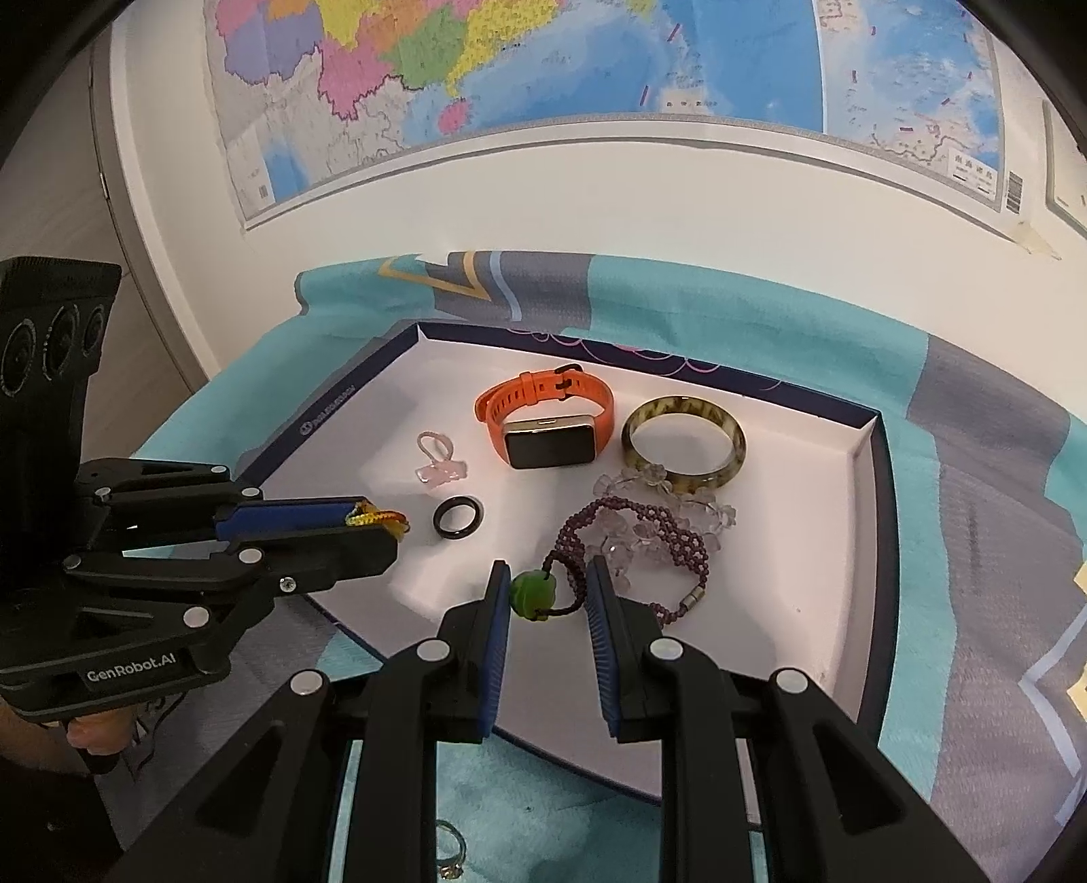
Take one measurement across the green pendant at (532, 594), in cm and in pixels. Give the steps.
Real size ≈ 1.5 cm
Edges: (530, 620), (534, 570)
Size in pixels = √((534 − 530)² + (620 − 570)²) = 50 px
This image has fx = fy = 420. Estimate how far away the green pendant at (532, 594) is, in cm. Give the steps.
Depth = focal length × real size / size in pixels = 420 × 1.5 / 50 = 12.6 cm
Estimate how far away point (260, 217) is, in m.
0.441
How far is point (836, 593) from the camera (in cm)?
13.4
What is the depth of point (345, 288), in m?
0.423
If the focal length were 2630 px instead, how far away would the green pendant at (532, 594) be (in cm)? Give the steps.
Depth = focal length × real size / size in pixels = 2630 × 1.5 / 50 = 78.9 cm
